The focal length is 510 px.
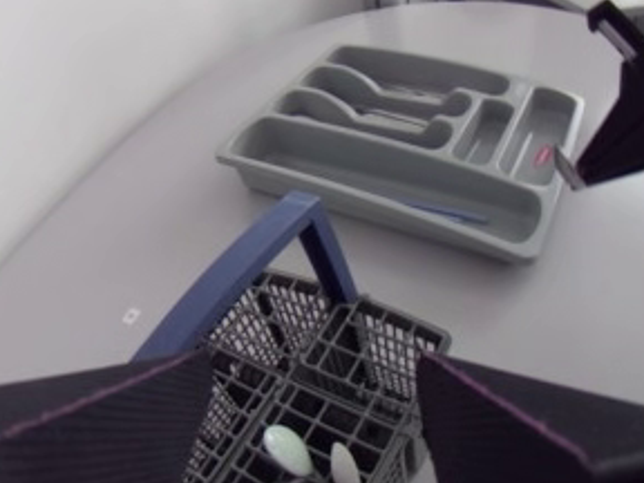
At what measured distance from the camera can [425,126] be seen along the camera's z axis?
0.605m

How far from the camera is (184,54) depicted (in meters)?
0.833

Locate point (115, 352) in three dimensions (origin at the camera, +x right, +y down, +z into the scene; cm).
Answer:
(-20.4, 10.9, 46.3)

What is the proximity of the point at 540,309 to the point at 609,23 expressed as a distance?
0.244m

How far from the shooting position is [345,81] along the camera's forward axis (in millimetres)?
653

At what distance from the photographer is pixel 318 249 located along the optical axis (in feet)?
0.859

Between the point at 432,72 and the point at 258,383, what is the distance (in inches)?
20.08

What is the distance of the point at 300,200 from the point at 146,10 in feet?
2.173

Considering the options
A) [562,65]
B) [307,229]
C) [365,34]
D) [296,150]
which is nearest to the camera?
[307,229]

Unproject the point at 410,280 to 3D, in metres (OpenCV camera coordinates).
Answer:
(0.080, 0.036, 0.457)

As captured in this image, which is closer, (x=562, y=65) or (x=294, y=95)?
(x=294, y=95)

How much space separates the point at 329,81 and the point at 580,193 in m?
0.356

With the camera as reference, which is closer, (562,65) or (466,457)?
(466,457)

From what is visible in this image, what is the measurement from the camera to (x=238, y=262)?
209mm

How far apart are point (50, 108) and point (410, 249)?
20.95 inches

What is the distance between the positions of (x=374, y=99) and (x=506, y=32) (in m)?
0.324

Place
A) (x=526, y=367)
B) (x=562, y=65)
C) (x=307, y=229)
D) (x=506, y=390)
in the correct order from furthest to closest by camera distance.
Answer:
(x=562, y=65) → (x=526, y=367) → (x=307, y=229) → (x=506, y=390)

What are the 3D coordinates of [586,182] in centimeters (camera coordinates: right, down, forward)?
(15.3, -3.4, 26.4)

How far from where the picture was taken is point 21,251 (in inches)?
23.83

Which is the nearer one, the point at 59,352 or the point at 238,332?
the point at 238,332

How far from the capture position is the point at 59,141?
2.169ft

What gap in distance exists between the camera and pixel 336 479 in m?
0.212

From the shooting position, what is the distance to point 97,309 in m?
0.506
